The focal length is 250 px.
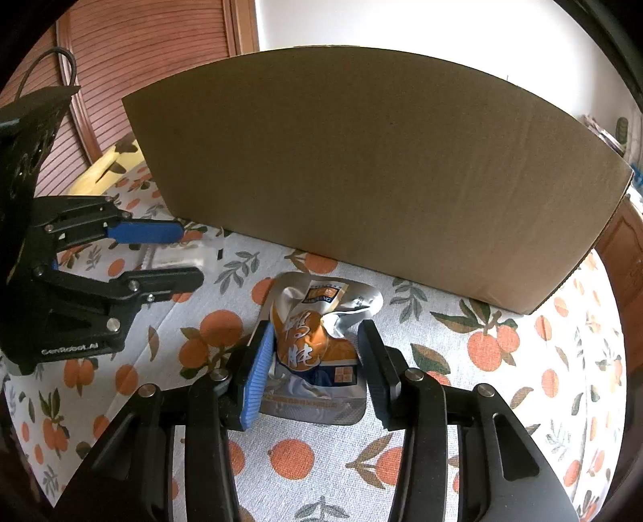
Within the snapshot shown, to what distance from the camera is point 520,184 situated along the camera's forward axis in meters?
0.068

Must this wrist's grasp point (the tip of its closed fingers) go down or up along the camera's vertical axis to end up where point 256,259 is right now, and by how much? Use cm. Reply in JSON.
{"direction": "up", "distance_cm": 4.1}

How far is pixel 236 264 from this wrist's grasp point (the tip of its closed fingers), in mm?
69

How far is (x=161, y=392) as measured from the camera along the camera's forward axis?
0.206ft

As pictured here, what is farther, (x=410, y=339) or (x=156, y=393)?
(x=410, y=339)

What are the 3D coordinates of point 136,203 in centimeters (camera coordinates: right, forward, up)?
(-20.2, 21.8, 7.0)

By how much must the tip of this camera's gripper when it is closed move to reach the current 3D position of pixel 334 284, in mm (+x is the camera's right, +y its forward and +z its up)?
(9, 0, 27)

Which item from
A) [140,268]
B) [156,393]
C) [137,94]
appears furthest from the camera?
[140,268]

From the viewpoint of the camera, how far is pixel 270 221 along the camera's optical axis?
0.147 meters

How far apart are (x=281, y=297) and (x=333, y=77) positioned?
4.27 inches

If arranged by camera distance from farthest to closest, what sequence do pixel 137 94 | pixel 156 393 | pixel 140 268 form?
pixel 140 268
pixel 137 94
pixel 156 393

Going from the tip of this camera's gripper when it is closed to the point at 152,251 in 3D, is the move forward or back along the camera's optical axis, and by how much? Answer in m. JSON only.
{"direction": "forward", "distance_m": 0.035}

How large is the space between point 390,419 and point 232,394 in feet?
0.166

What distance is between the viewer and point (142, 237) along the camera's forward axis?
0.141 metres

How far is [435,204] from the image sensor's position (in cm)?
9.5

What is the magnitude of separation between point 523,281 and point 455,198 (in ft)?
0.224

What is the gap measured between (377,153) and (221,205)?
109 mm

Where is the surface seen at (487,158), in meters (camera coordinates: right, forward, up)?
(0.063, 0.068, 0.039)

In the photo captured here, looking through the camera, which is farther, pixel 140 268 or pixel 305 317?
pixel 140 268

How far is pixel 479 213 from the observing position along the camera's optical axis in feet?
0.284

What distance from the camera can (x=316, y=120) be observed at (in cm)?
8.5

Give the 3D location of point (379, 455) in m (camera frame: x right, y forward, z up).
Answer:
(0.028, 0.083, -0.084)

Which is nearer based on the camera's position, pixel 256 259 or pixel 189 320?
pixel 189 320

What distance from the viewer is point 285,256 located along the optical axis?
0.158 metres

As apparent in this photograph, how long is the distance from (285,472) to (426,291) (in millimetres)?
122

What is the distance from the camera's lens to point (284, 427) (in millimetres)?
93

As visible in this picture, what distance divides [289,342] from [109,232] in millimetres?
137
